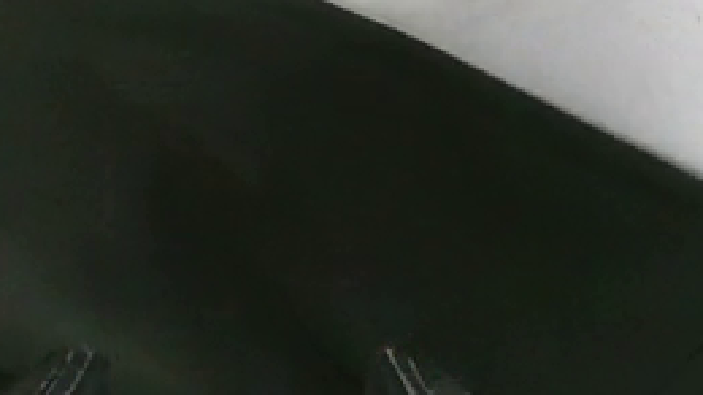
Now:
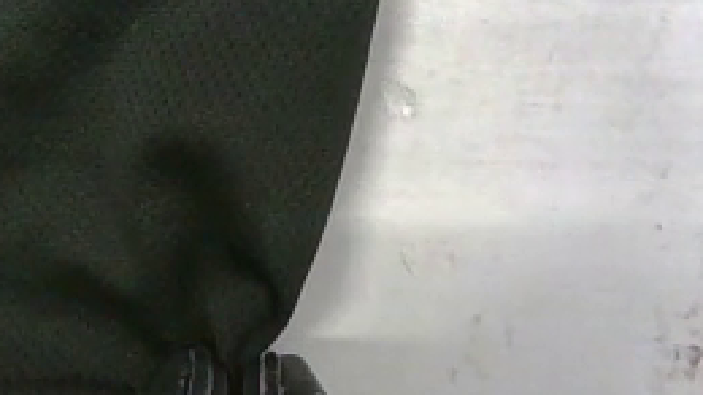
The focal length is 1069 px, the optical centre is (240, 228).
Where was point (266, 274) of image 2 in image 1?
moved
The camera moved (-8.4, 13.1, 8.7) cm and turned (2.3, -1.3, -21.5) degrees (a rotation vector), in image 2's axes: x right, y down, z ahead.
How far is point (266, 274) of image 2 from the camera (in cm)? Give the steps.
Same point in image 1: it moved, so can't triangulate
Depth ~ 14.1 cm
